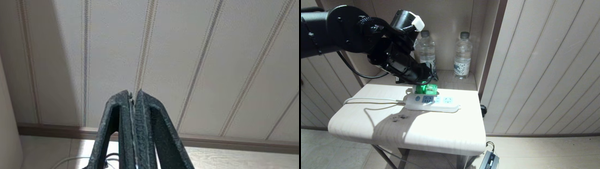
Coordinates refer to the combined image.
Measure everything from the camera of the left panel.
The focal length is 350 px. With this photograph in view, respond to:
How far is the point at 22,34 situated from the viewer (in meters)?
0.654

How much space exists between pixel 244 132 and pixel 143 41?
0.362 m

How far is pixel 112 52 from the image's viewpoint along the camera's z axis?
684 mm

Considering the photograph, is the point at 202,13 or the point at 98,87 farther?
the point at 98,87

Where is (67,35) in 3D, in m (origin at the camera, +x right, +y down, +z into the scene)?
(-0.156, -0.093, 0.656)

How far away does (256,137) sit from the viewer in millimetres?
873

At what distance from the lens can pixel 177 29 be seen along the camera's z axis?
639 mm

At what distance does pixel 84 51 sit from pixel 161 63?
15.3cm

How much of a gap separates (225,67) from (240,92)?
0.277ft

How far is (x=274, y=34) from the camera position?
2.117 feet

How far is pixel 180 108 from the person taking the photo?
0.797 m

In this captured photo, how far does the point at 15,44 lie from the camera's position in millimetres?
675

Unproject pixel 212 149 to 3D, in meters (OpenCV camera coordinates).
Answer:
(0.163, 0.172, 0.943)

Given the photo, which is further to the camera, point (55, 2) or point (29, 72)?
point (29, 72)

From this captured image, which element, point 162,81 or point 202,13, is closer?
point 202,13

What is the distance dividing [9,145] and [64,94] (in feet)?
0.544

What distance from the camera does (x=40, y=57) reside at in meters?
0.699

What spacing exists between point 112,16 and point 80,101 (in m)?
0.253

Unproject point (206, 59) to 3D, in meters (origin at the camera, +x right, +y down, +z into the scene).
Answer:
(0.105, -0.047, 0.689)

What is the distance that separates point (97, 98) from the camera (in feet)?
2.584

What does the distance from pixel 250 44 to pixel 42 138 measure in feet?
1.850
